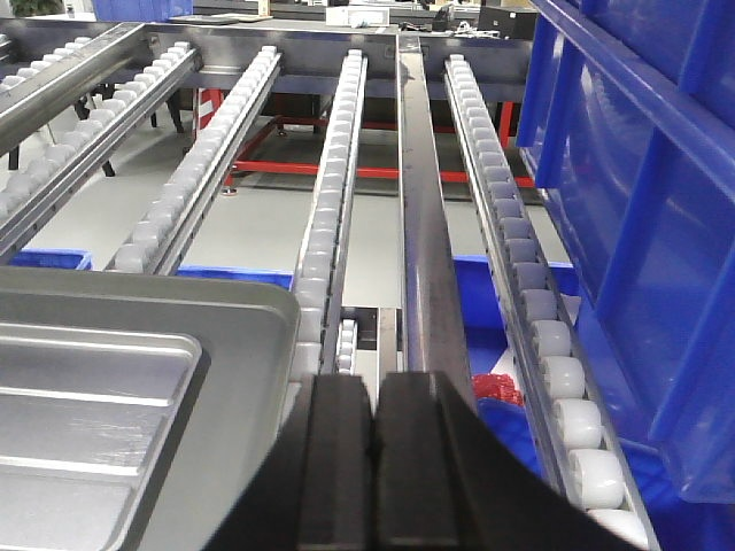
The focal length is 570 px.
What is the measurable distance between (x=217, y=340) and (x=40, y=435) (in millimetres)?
109

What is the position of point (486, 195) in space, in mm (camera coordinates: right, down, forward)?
(120, -60, 565)

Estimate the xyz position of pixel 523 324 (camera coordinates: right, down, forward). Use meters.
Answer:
(0.110, 0.048, 0.398)

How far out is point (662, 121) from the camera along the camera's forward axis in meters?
0.28

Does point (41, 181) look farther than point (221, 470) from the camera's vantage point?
Yes

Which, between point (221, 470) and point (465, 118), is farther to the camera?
point (465, 118)

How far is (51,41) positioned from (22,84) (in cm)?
35.8

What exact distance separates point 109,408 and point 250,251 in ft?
6.38

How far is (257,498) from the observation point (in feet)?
0.25

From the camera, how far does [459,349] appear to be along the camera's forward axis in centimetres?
34.0

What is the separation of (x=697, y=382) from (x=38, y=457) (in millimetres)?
326

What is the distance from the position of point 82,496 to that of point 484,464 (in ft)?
0.85

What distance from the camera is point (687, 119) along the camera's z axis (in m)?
0.27

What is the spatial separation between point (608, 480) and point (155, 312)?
0.29 m

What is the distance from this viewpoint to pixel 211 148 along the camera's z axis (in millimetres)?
636

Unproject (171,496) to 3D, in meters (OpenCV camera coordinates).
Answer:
(-0.094, 0.116, 0.275)

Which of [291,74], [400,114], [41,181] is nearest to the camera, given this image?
[41,181]

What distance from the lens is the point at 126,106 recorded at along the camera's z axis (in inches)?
28.52

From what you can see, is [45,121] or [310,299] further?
[45,121]

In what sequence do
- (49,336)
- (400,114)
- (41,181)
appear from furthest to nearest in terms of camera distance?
(400,114)
(41,181)
(49,336)

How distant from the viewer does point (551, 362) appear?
34.4cm

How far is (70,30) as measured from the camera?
38.82 inches

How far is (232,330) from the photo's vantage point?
14.84 inches
